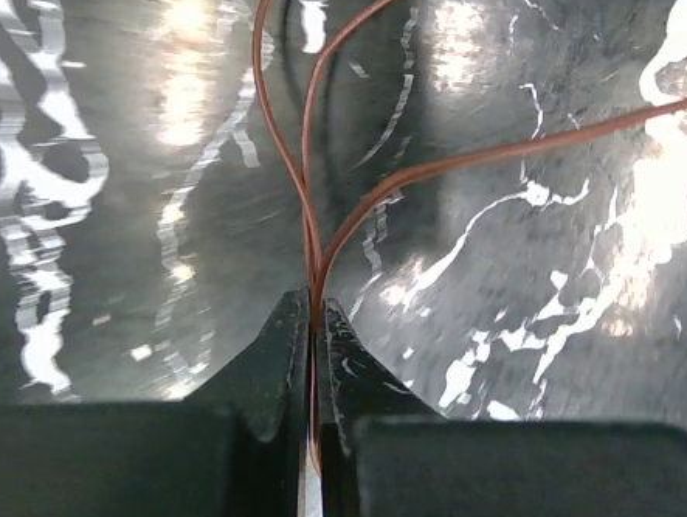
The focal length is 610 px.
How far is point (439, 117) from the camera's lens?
0.146 metres

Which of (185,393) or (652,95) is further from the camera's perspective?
(185,393)

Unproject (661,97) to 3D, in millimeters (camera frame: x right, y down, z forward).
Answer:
(75, -38, 142)

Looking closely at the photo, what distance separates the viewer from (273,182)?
15.5 centimetres

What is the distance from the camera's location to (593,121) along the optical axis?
0.477 feet

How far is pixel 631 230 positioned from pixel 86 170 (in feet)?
0.468

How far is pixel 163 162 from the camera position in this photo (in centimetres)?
15.4

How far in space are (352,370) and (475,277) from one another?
76 millimetres

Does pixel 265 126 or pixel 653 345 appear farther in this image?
pixel 653 345

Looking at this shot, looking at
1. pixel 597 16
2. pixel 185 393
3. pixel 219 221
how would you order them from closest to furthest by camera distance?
pixel 597 16, pixel 219 221, pixel 185 393

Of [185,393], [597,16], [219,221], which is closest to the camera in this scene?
[597,16]

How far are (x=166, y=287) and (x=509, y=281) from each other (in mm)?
95

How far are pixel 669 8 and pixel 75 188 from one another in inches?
5.93

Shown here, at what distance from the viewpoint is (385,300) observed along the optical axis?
168mm

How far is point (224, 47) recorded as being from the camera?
0.141 m

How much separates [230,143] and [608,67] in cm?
9.2

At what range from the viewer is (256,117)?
0.485 feet

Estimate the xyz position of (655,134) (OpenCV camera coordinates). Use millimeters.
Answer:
(75, -30, 146)

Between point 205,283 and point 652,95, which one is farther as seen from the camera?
point 205,283

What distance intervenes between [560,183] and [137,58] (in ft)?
0.357

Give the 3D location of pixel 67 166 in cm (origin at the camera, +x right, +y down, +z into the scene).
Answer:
(-7.2, -2.4, 15.5)

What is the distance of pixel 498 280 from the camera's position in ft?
0.540

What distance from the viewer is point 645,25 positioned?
0.136m
